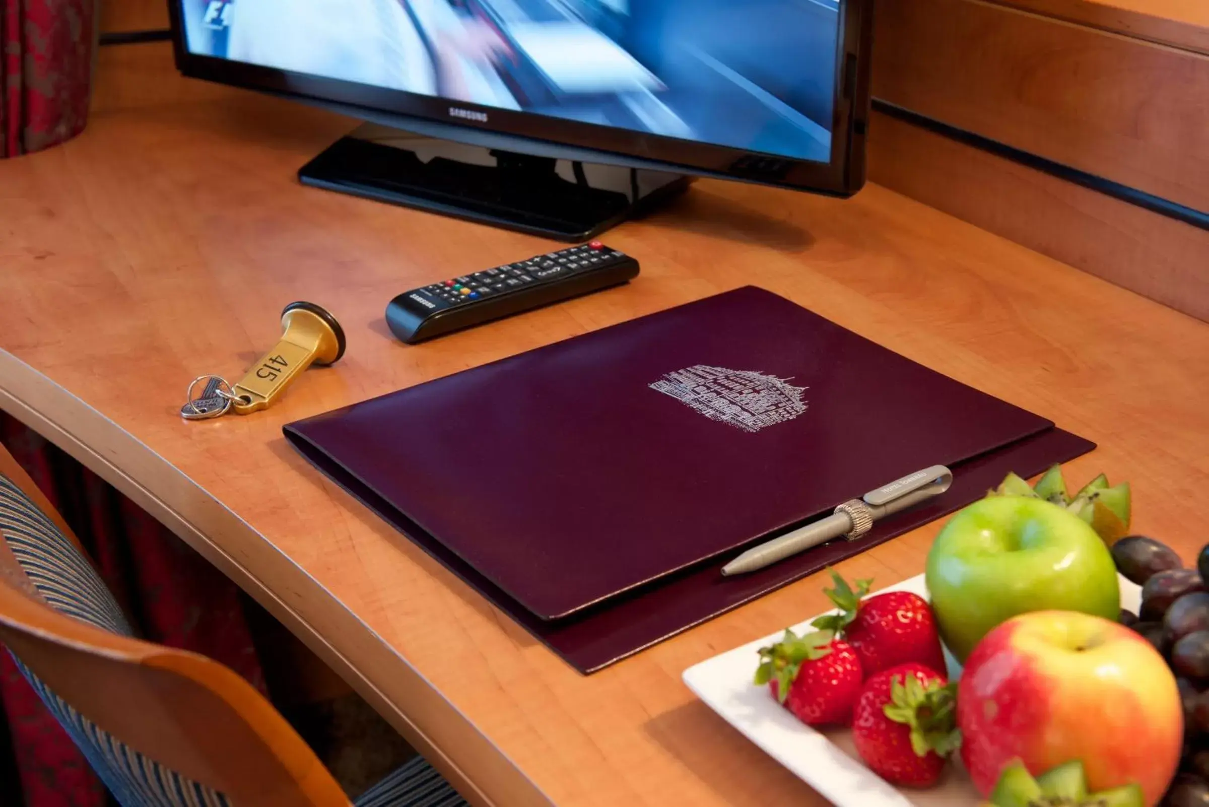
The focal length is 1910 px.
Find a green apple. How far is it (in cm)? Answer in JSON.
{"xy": [1014, 566], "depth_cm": 75.9}
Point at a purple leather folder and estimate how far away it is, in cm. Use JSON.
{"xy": [660, 462], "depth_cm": 94.8}
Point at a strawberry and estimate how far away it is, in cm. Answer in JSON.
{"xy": [883, 626], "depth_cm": 77.2}
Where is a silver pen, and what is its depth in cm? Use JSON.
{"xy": [848, 519], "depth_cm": 89.7}
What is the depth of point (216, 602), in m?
1.40
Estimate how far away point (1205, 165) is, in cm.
110.3
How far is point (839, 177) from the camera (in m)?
1.17
